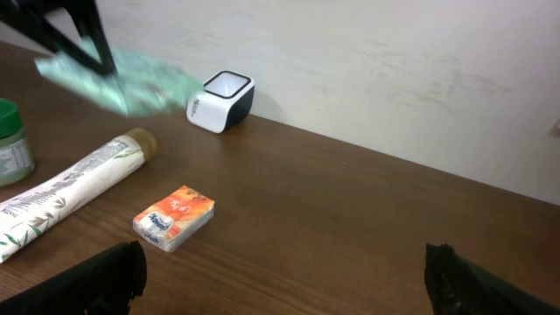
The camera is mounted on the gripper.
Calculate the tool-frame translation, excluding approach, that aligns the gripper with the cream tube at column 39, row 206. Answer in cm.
Left 23.2 centimeters, down 8.7 centimeters
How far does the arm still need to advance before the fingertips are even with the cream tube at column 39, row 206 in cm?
15.4 centimeters
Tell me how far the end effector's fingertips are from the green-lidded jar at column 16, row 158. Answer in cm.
37.3 centimeters
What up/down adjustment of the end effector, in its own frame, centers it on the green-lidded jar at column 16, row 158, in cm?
Down 6.4 centimeters
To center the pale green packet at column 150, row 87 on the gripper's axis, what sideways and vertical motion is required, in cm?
Left 11.3 centimeters, up 2.3 centimeters
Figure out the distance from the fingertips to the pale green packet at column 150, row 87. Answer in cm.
21.3 centimeters
